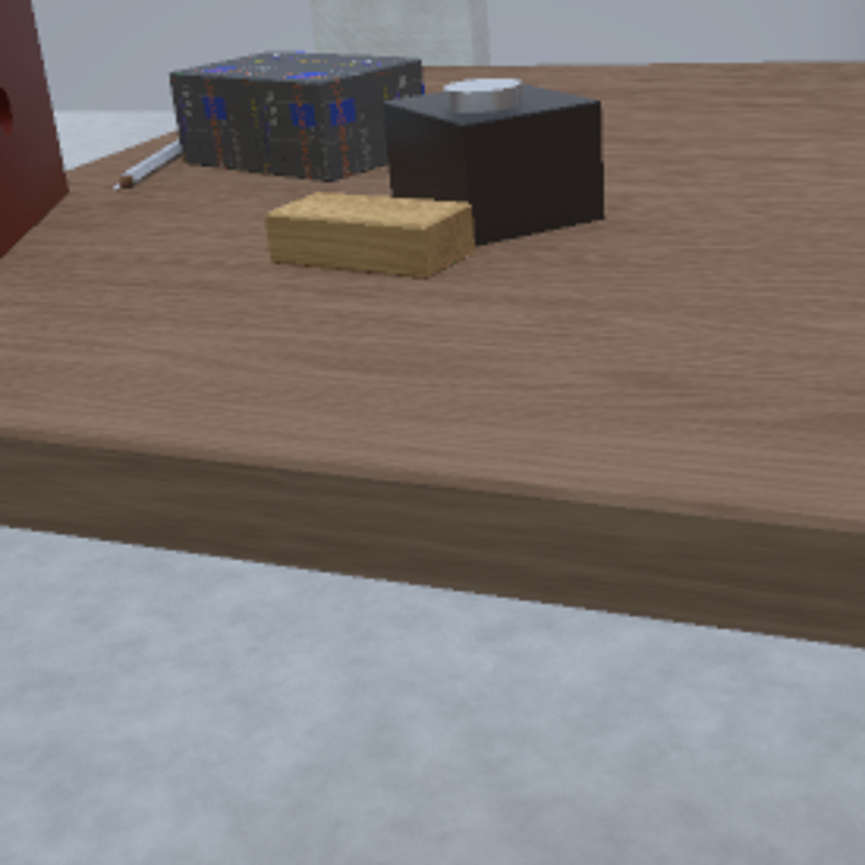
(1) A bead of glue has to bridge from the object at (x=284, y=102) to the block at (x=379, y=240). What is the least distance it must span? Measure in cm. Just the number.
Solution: 9.5
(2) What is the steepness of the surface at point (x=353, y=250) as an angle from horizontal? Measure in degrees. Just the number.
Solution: 90
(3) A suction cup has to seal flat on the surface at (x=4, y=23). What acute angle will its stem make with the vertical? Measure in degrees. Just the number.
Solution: 90
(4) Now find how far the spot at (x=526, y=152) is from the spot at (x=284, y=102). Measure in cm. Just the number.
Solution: 15.7
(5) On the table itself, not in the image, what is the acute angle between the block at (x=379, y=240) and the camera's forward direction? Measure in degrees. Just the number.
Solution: 56
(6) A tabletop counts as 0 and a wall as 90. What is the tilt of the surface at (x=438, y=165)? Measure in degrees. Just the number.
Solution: 90
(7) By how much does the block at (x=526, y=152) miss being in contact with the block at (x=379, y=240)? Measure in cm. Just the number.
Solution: 0.7
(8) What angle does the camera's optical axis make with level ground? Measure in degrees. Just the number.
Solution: 23
